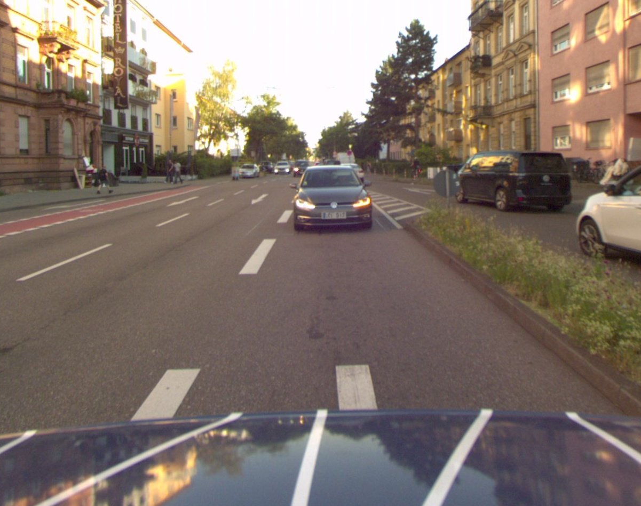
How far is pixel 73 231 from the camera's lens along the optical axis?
13024 millimetres

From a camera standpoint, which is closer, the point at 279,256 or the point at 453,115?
the point at 279,256

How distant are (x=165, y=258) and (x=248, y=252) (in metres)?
1.48

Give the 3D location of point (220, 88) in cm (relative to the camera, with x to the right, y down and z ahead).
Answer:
(-1087, -1784, 5049)

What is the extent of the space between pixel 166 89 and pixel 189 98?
128 inches

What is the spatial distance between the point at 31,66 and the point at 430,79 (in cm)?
3620

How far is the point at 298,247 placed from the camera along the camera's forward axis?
9.53 m

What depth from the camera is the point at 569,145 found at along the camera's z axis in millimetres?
27198

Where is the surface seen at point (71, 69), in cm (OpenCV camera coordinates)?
(-1630, -1196, 3020)

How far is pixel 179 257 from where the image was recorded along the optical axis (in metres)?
8.86

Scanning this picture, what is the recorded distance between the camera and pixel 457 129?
150 feet

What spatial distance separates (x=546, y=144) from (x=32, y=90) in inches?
1188

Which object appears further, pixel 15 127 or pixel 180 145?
pixel 180 145

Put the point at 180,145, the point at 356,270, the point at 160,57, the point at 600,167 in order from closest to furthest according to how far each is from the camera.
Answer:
the point at 356,270 → the point at 600,167 → the point at 160,57 → the point at 180,145

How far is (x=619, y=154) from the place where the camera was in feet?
73.6

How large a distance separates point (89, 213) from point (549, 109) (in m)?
26.1

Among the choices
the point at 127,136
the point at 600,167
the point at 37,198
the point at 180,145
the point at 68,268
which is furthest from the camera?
the point at 180,145

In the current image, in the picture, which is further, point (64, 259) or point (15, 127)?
point (15, 127)

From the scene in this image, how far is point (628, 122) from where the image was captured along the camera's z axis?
21048 millimetres

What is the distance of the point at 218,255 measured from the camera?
29.8 feet

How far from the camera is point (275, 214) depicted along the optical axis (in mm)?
15721

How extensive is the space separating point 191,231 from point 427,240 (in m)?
6.10

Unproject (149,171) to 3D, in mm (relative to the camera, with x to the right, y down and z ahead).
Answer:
(-13518, -6471, 37764)
